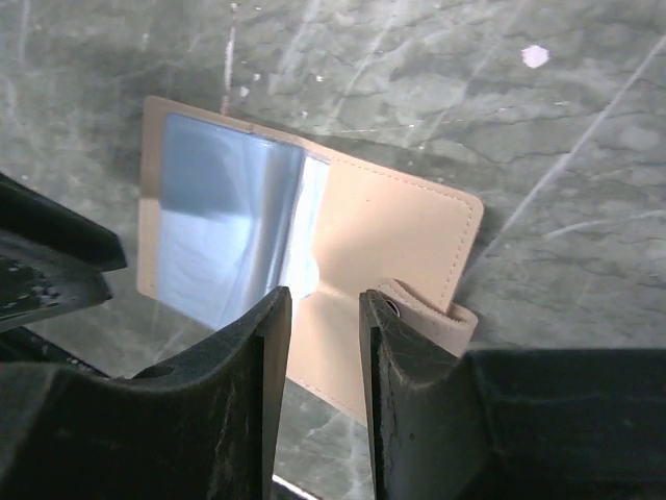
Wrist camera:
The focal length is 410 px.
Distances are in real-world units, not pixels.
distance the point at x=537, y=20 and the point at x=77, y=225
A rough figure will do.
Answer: 169 mm
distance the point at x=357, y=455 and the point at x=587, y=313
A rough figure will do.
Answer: 125 mm
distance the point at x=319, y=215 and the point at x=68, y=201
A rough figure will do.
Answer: 171 mm
